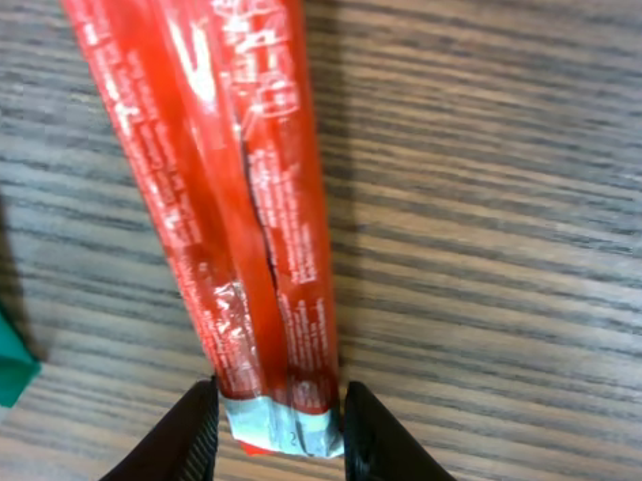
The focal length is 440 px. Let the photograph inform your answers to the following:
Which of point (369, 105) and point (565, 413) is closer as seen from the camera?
point (369, 105)

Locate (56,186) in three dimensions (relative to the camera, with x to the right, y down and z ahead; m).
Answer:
(-0.049, -0.010, 0.077)

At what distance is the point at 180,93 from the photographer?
0.196 feet

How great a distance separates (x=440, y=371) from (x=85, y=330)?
0.082 metres

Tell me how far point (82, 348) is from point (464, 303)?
0.296 feet

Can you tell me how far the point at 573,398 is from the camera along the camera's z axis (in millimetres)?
98

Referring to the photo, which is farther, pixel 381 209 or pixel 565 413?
pixel 565 413

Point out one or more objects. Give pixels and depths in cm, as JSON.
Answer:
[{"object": "wooden counter", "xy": [529, 201], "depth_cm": 7.1}, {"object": "long red foil stick packet", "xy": [244, 201], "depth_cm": 6.7}]

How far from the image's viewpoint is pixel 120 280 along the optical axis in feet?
0.295

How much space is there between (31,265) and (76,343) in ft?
0.082

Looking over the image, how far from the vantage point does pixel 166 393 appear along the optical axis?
0.370 ft

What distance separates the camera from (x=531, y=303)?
0.275ft

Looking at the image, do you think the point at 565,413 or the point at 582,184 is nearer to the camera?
the point at 582,184

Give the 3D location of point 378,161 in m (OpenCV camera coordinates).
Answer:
(0.009, -0.012, 0.069)

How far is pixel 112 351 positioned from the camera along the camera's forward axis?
0.105 metres

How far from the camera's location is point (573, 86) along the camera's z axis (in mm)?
61

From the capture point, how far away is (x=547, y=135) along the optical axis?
6.5cm
